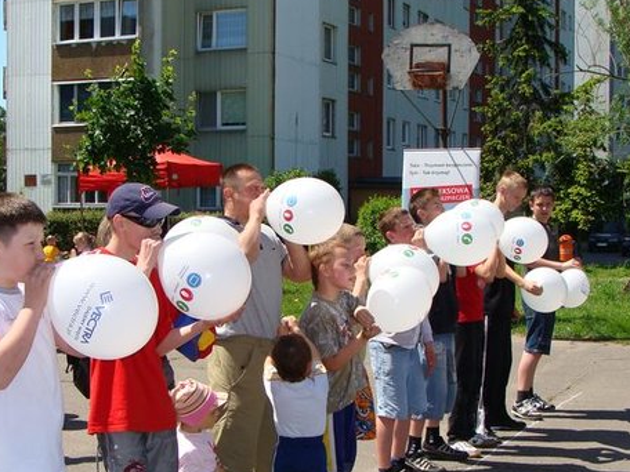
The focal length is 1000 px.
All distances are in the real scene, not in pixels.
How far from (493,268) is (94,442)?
3539 mm

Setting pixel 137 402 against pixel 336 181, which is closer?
pixel 137 402

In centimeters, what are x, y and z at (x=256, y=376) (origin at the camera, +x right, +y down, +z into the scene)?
(-31, 74, 525)

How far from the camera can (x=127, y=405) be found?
396cm

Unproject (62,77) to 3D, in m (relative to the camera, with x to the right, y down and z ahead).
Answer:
(-8.70, -5.45, 34.43)

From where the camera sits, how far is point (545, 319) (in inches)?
367

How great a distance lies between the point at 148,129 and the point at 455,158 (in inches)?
514

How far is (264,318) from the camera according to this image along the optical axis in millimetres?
5326

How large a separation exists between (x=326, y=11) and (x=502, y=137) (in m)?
8.31

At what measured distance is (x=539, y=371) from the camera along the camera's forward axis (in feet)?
38.5

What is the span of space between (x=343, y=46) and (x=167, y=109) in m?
17.6

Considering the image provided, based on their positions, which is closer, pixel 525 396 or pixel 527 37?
pixel 525 396

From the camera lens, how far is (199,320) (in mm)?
4327

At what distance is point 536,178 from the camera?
37694 mm

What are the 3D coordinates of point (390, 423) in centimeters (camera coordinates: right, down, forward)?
(49, 121, 640)

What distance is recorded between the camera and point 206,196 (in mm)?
33998

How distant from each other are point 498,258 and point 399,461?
2.25 metres

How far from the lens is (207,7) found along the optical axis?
35.1 meters

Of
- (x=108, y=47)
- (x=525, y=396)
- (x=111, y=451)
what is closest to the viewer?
(x=111, y=451)

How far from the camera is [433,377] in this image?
282 inches

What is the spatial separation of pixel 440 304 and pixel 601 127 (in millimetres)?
17757

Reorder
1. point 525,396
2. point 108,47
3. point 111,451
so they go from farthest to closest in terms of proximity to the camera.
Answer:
point 108,47 > point 525,396 > point 111,451

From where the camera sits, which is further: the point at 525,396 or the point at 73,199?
the point at 73,199
